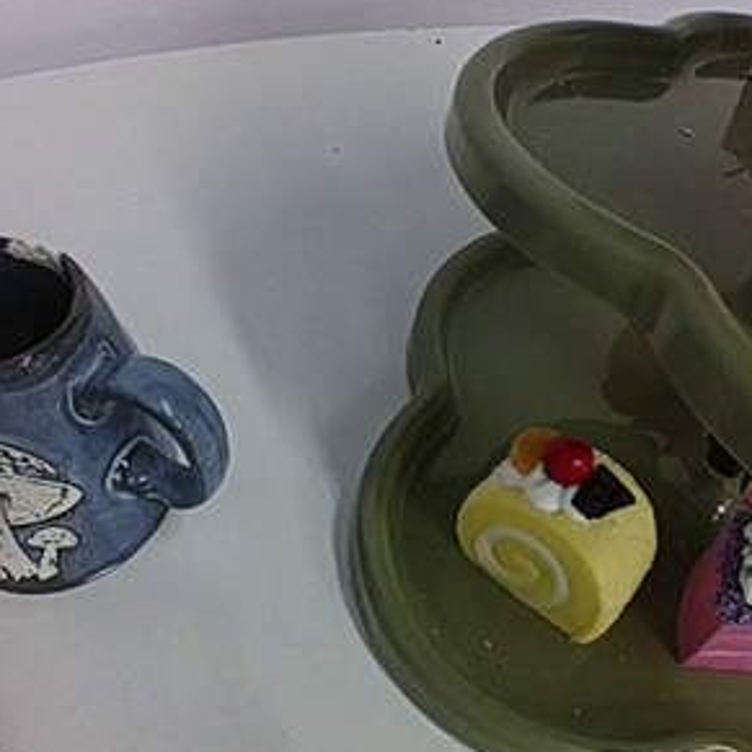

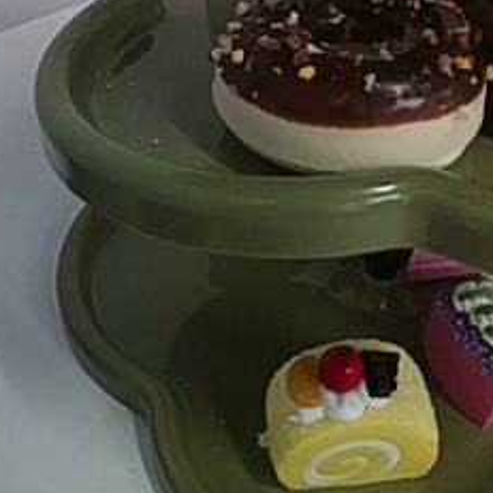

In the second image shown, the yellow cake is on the right.
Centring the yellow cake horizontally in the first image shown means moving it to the left.
